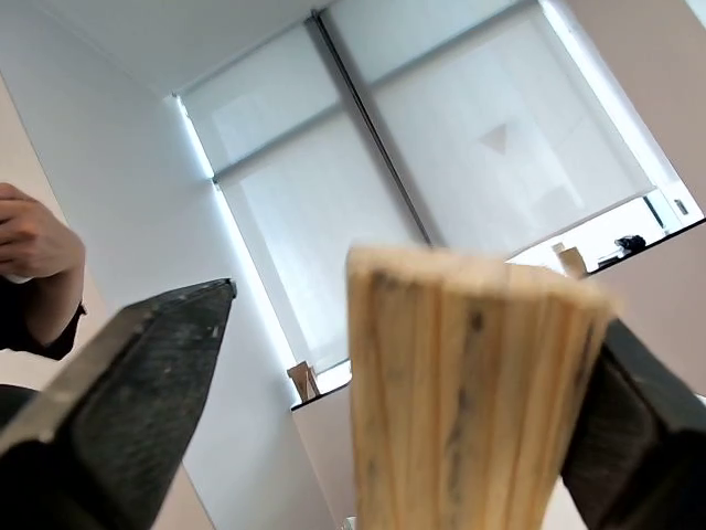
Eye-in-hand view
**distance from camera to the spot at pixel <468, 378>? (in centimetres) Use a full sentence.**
The depth of the spot at pixel <468, 378> is 6.5cm.

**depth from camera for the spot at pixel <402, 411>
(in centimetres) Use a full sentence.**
Along the camera's viewing axis, the spot at pixel <402, 411> is 6.8cm out.

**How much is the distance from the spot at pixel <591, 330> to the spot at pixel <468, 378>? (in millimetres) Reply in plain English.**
Straight-line distance, the spot at pixel <591, 330> to the spot at pixel <468, 378>: 23mm.

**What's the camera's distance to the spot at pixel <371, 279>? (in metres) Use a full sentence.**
From the viewpoint of this photo, the spot at pixel <371, 279> is 0.064m away.

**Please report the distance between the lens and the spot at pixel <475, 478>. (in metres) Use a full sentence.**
Along the camera's viewing axis, the spot at pixel <475, 478> is 0.067m out.

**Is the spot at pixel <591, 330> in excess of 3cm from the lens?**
Yes.

